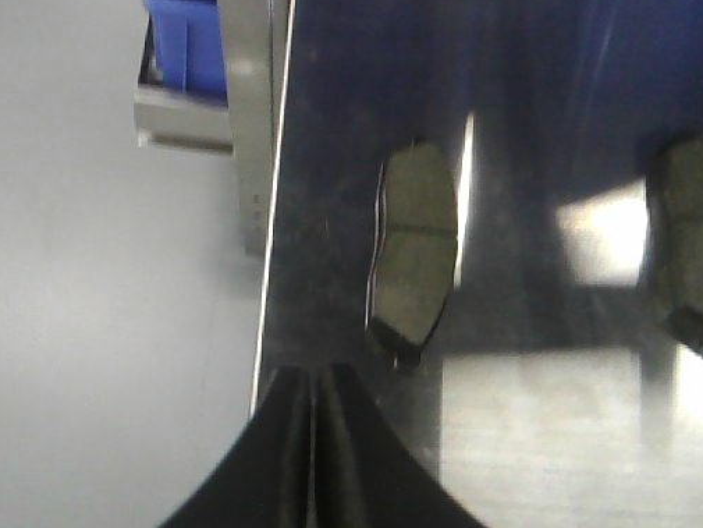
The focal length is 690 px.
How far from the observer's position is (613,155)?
0.33 meters

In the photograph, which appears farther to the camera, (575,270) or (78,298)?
(78,298)

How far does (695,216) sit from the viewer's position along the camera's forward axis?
31.6 cm

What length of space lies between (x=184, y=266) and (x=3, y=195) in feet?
1.17

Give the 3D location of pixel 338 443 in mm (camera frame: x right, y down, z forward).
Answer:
(-2, 24, 92)

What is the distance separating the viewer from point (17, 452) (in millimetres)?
1012

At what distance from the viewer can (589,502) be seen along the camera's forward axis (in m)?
0.27

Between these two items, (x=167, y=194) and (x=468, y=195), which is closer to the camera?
(x=468, y=195)

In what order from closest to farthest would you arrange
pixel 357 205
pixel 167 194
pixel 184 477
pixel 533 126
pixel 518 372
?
pixel 518 372 → pixel 357 205 → pixel 533 126 → pixel 184 477 → pixel 167 194

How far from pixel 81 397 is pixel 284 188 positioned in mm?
874

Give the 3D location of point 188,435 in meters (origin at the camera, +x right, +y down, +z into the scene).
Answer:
(-0.249, 0.262, 1.046)

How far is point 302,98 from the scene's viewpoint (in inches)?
13.07

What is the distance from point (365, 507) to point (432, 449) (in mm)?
199

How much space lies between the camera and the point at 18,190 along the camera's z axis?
1.20 metres

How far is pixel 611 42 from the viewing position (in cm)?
36.3

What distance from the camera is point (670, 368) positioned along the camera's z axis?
0.952ft

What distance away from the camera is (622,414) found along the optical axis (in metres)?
0.28

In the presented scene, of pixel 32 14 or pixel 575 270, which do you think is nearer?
pixel 575 270

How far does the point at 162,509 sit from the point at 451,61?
862mm

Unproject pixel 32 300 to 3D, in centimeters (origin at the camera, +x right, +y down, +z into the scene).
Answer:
(-52.7, 6.0, 111.4)

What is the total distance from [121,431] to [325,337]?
33.76 inches

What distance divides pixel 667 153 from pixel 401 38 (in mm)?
140

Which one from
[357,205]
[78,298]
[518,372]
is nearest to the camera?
[518,372]
